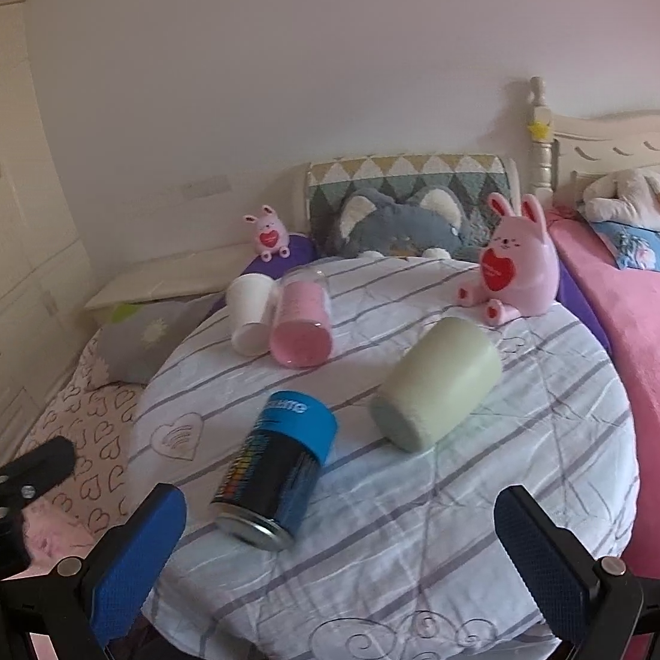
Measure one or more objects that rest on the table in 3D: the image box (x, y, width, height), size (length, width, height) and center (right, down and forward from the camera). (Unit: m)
1. black and blue can: [210, 390, 127, 161]; [0.110, 0.051, 0.059]; [-0.033, 0.106, 0.250] m
2. white cup: [370, 317, 132, 136]; [0.104, 0.059, 0.071]; [0.088, 0.049, 0.286] m

